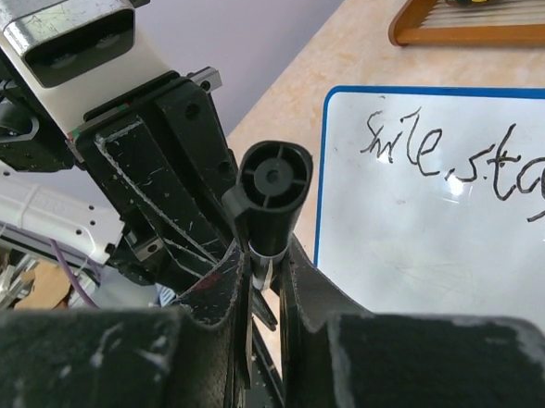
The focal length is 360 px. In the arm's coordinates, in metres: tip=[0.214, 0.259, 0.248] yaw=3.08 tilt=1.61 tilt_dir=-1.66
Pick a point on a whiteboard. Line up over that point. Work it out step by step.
Whiteboard: at (448, 209)
Going straight down, the gripper lands at: (458, 372)
Offset right in the picture ≈ 0.051 m (as if seen from straight overhead; perspective puts the point's pixel left of the landing spot)
Offset up in the picture ≈ 0.072 m
Picture right, in the arm's axes = (cos(yaw), sin(yaw)) = (cos(3.08), sin(3.08)) = (-0.998, 0.062)
Picture up, in the arm's axes = (-sin(yaw), cos(yaw)) = (-0.062, -0.998)
Move = offset right × picture right + offset up × picture up = 0.051 × (-0.998, 0.062) + 0.072 × (-0.062, -0.998) = (-0.055, -0.069) m
New position = tip + move = (0.214, 0.259) + (-0.055, -0.069) = (0.159, 0.190) m
Length of the move = √((-0.055)² + (-0.069)²) = 0.088 m
Lined up to begin with (within 0.02 m)? 0.088 ≥ 0.02, so no
